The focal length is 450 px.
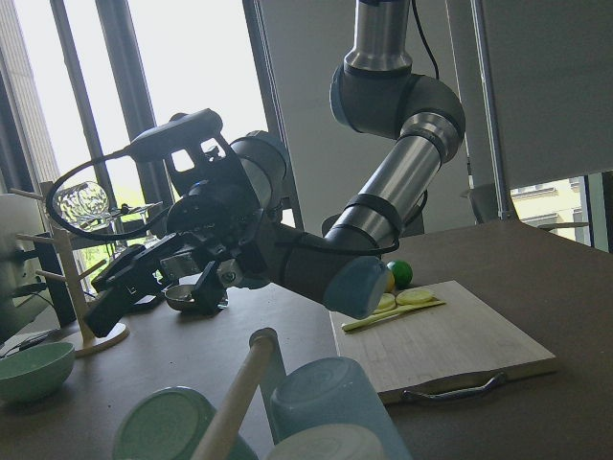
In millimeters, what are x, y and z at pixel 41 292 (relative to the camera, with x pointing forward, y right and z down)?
(1133, -676, 153)

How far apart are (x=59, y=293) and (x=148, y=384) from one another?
1.871 ft

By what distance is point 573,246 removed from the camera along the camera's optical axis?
0.918 m

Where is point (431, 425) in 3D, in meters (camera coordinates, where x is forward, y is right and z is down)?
(0.441, 0.123, 0.191)

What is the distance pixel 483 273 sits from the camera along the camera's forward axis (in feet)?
2.827

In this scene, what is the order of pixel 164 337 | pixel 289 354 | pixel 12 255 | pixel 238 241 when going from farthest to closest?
pixel 12 255, pixel 164 337, pixel 289 354, pixel 238 241

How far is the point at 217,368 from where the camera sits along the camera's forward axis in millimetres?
681

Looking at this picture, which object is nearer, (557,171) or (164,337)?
(164,337)

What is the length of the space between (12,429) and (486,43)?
1.415 meters

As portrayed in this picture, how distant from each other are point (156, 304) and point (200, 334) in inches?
13.46

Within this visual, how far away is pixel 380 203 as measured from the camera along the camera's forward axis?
1.667 feet

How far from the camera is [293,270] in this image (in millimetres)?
449

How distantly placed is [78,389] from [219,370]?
238mm

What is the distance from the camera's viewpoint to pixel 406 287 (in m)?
0.882

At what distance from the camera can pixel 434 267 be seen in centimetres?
96.2

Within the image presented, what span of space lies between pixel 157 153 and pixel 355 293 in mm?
236

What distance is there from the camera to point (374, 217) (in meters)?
0.500

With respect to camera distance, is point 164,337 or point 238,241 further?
point 164,337

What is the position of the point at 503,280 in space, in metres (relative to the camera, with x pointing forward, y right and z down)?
(0.804, 0.354, 0.086)

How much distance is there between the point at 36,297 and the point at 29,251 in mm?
117

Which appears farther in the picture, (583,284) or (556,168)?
(556,168)

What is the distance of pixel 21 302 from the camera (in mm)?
1033

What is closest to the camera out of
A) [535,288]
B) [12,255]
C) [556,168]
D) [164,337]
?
[535,288]
